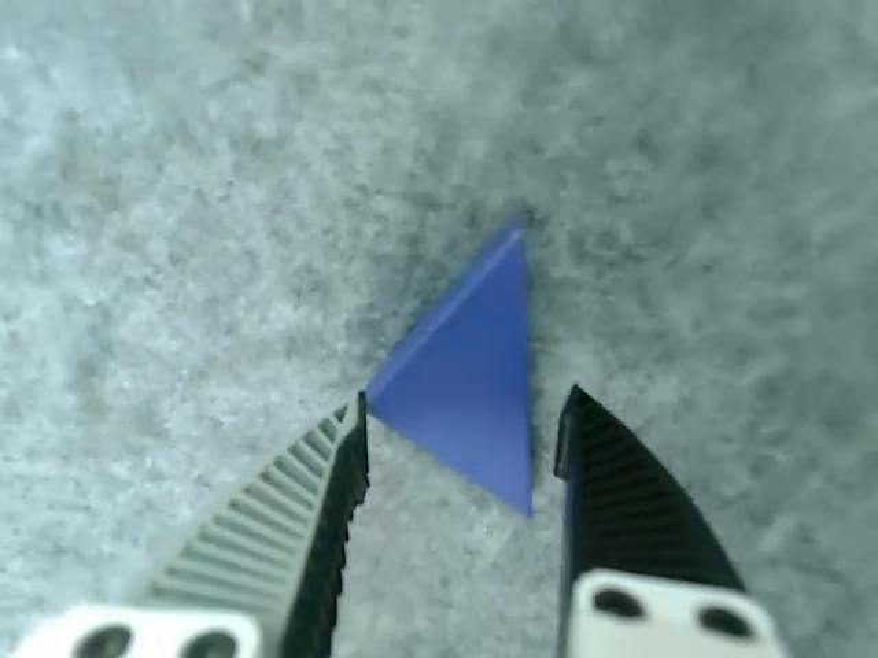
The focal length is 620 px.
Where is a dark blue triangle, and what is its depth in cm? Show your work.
Position in the image: (467, 372)
Opposite edges: (377, 372), (528, 370)
Size in pixels = √((528 - 377)² + (372 - 370)²) = 151 px
Actual size ≈ 3.0 cm
Distance from the camera = focal length · actual size / size in pixels = 620 · 3.0 / 151 = 12.3 cm
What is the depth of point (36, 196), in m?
0.113
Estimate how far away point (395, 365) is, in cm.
12.2
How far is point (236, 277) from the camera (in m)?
0.121
